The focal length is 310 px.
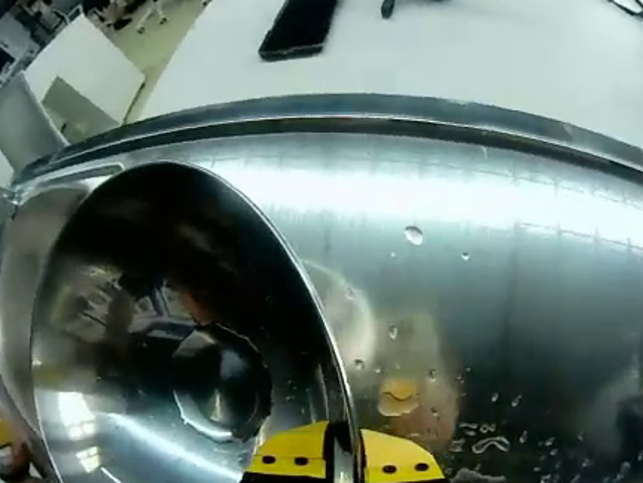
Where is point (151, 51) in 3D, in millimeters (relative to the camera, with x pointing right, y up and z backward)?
(-1338, 1488, -1848)

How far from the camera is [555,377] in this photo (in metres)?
0.125

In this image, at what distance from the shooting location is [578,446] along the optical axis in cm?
10.7

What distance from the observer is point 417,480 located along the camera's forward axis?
6.1 cm

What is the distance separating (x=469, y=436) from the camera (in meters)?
0.130

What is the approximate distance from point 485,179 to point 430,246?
2.16 inches

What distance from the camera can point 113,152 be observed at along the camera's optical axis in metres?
0.270

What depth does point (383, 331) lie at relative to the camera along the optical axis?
6.24 inches

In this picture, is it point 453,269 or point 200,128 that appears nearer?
point 453,269

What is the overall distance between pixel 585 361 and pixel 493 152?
0.138m

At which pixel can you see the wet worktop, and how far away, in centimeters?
(529, 295), 14.2 centimeters

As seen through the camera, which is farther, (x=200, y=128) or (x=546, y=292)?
(x=200, y=128)

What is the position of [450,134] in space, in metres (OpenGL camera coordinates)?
(0.079, 0.069, -0.179)

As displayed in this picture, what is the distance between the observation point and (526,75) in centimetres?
22.5

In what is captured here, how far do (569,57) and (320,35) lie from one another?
0.274 metres

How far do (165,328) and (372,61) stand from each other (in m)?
0.280

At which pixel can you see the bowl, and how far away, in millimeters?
(179, 354), 162 millimeters

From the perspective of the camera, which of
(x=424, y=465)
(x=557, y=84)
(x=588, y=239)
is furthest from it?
(x=557, y=84)

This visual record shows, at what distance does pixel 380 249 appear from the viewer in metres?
0.171
